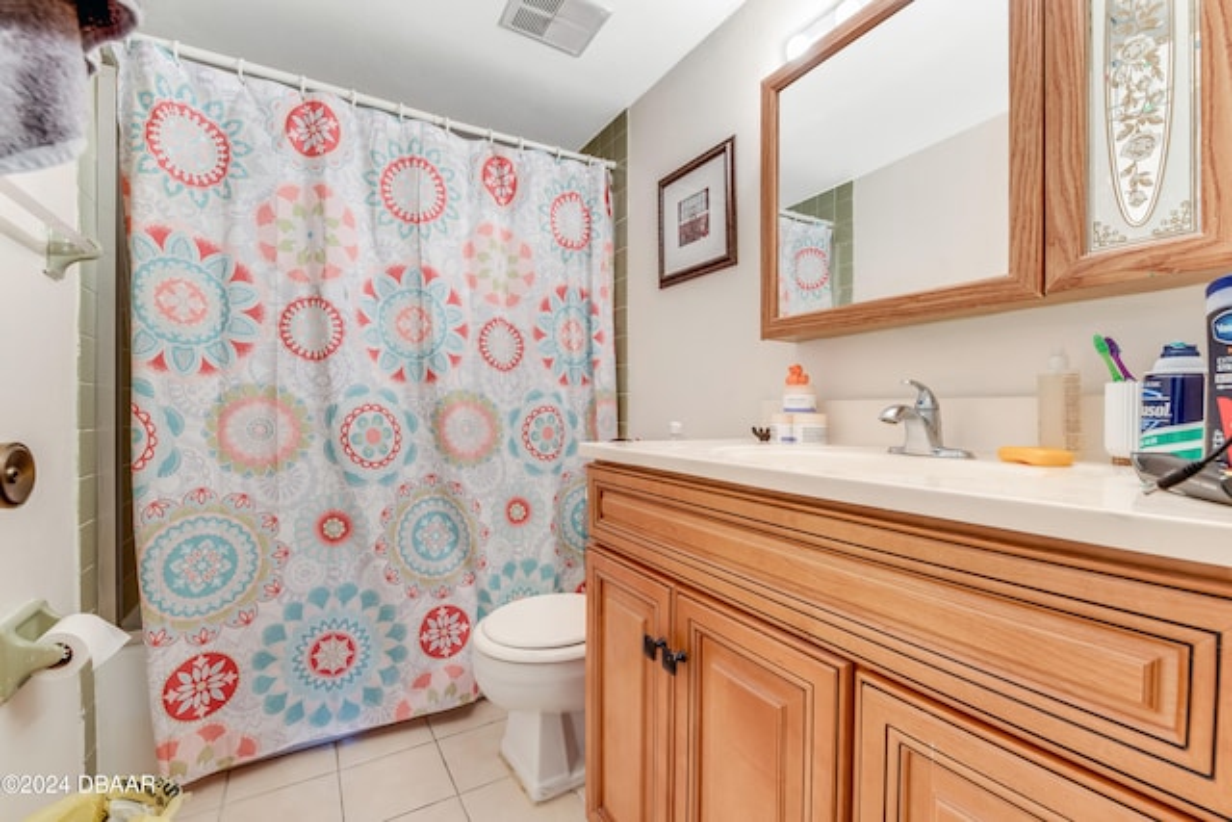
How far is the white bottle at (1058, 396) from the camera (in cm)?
82.7
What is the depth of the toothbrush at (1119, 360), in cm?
75.0
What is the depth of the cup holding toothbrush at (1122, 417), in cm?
72.5
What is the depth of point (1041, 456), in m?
0.786
